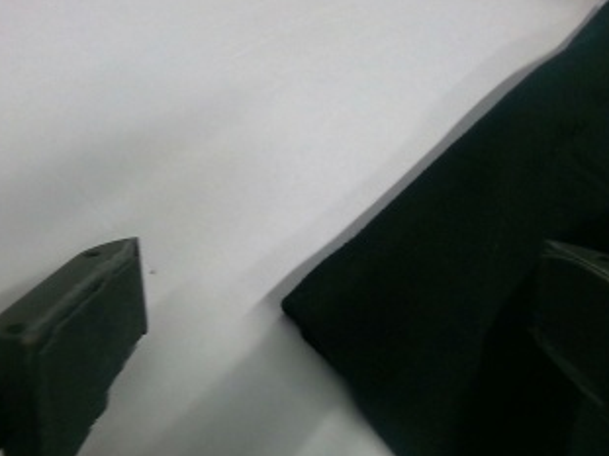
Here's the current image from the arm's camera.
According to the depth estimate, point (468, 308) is 14.7 cm from the camera.
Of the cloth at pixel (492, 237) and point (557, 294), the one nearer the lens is point (557, 294).
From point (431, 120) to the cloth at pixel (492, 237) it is 5.9 cm.
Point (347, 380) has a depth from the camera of 12.0 cm.
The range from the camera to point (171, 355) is 10.9 cm.
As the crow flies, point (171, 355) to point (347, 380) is 4.9 cm.
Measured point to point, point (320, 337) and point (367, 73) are 12.1 cm apart.
